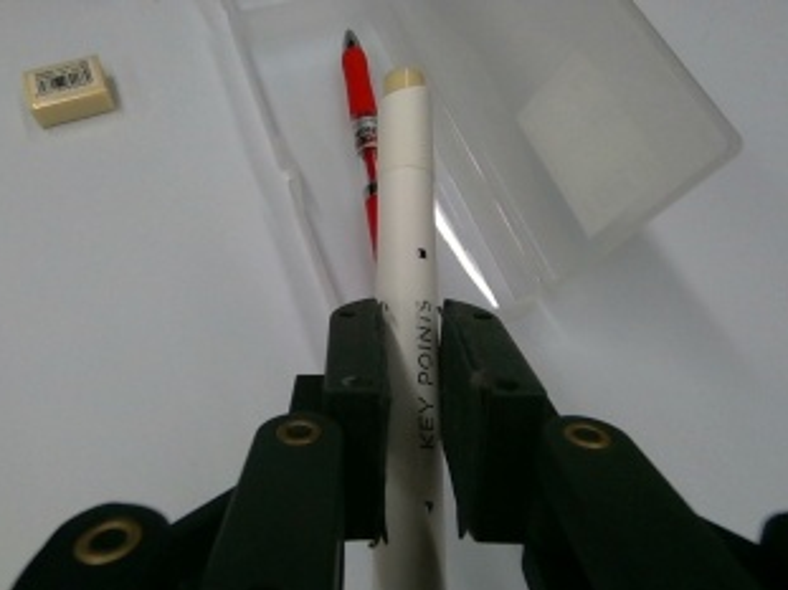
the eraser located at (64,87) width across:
3.2cm
